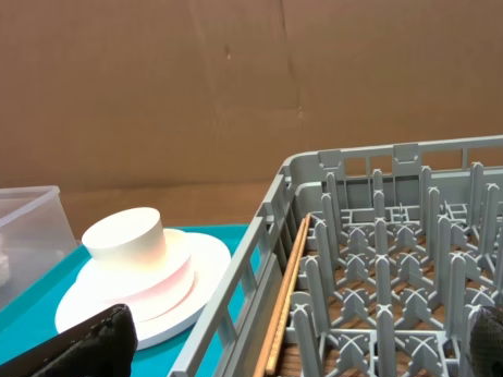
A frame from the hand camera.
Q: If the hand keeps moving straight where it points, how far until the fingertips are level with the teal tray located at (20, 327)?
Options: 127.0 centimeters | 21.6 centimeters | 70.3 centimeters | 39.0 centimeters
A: 21.6 centimeters
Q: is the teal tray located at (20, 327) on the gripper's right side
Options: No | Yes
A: No
